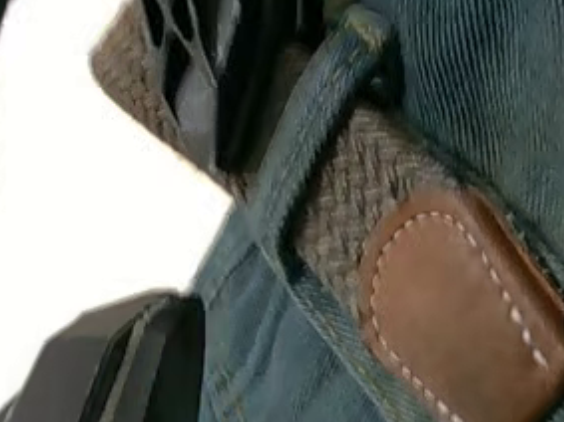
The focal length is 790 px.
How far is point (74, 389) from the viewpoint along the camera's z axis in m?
0.066

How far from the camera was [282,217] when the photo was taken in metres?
0.135

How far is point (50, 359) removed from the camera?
0.232 feet

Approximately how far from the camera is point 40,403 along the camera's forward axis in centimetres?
6.5

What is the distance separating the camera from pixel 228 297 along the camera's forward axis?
0.194 metres

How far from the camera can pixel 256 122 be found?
14.0 cm

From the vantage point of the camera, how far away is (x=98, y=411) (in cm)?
6.5

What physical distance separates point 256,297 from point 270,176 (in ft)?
0.170

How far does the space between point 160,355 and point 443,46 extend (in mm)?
78

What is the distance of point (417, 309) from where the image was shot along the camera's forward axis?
11.5cm

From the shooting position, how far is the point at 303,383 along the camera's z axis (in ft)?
0.515

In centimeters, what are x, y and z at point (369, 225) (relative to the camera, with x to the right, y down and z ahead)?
(1.4, 0.2, 12.5)

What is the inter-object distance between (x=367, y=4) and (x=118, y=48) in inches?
2.14

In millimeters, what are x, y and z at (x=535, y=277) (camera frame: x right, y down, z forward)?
(34, 9, 104)

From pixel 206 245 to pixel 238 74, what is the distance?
0.095 meters

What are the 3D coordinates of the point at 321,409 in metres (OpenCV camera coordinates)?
(0.007, 0.038, 0.149)

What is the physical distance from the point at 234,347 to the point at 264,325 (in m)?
0.014

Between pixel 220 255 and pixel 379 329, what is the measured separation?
89 millimetres
